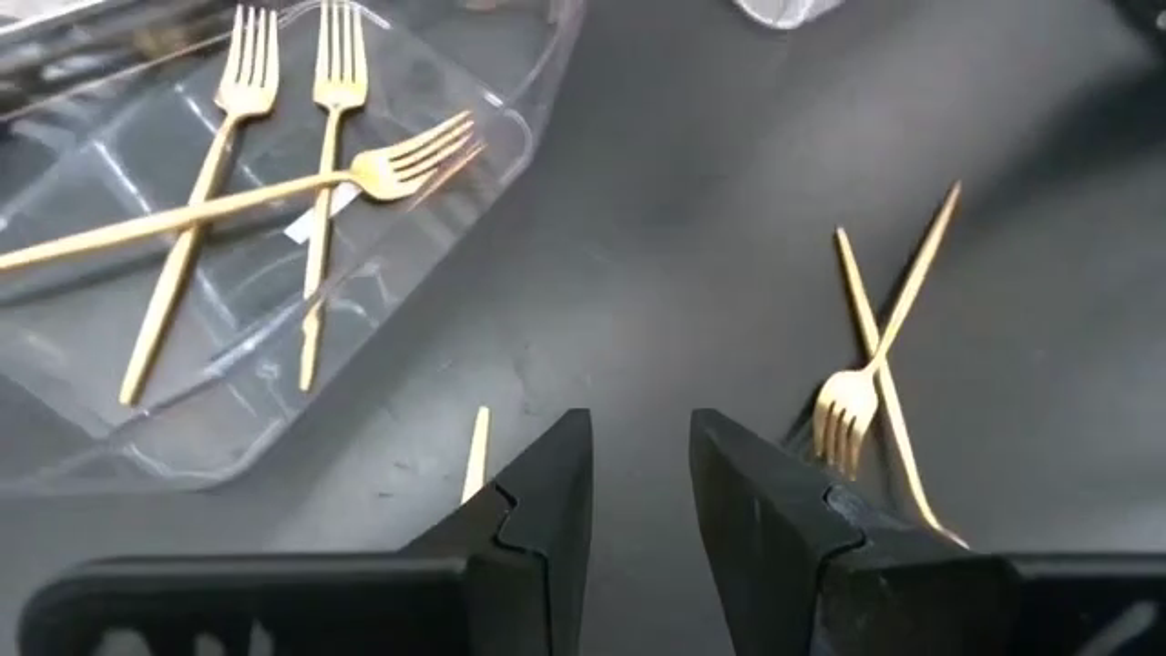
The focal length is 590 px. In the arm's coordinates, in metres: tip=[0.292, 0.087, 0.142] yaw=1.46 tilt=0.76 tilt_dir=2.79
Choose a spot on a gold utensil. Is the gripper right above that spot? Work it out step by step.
Gold utensil: pixel (248, 84)
Going straight down, the gripper lands at: (538, 510)
Offset right in the picture ≈ -0.146 m
Offset up in the picture ≈ 0.189 m
Picture right, in the arm's axes = (cos(yaw), sin(yaw)) = (cos(1.46), sin(1.46)) = (0.111, 0.994)
Picture up, in the arm's axes = (-sin(yaw), cos(yaw)) = (-0.994, 0.111)
Move = offset right · picture right + offset up · picture up = -0.146 · (0.111, 0.994) + 0.189 · (-0.994, 0.111) = (-0.204, -0.124) m
New position = tip + move = (0.292, 0.087) + (-0.204, -0.124) = (0.088, -0.037) m
Distance to move = √((-0.204)² + (-0.124)²) = 0.239 m
Lined up (within 0.02 m)? 0.239 ≥ 0.02, so no
